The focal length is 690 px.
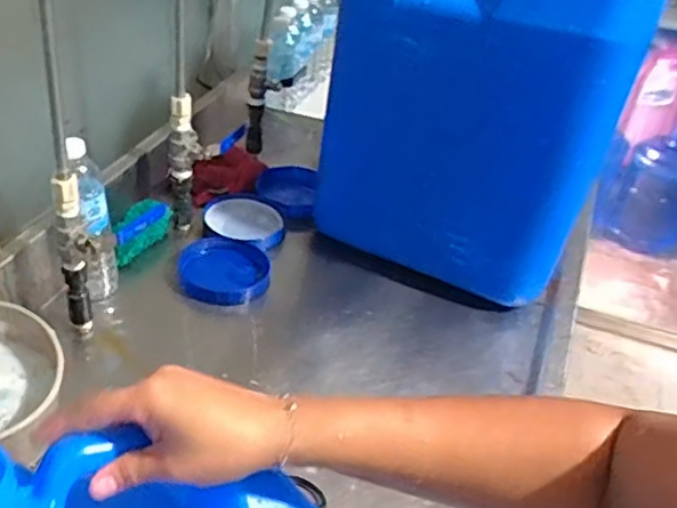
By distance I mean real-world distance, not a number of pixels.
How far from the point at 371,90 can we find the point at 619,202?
2.108 meters

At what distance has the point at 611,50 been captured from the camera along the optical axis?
752mm

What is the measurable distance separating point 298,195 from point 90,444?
715mm

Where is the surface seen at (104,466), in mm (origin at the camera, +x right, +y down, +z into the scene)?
(-142, 130, 394)

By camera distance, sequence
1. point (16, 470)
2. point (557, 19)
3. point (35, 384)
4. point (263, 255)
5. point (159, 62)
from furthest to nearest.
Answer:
point (159, 62)
point (263, 255)
point (557, 19)
point (35, 384)
point (16, 470)

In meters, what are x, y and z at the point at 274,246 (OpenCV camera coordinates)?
(-0.091, -0.010, 0.949)

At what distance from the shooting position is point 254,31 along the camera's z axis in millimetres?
1214

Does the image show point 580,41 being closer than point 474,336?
Yes

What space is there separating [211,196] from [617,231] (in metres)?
2.134

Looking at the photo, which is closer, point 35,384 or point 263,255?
point 35,384

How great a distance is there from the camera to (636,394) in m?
2.201

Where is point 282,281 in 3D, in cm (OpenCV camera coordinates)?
(-7.7, 3.8, 90.7)

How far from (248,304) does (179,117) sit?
25.7 cm

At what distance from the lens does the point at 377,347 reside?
33.20 inches

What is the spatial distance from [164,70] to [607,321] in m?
1.665

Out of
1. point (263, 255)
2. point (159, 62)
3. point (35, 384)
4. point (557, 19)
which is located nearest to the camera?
point (35, 384)

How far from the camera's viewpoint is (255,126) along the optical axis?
1133 mm

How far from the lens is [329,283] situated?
3.027 feet

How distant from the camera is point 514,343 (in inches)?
34.53

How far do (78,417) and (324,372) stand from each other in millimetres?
438

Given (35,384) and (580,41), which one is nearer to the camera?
(35,384)

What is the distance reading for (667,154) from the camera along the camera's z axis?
2.690 metres

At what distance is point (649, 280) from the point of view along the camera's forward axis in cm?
275.7
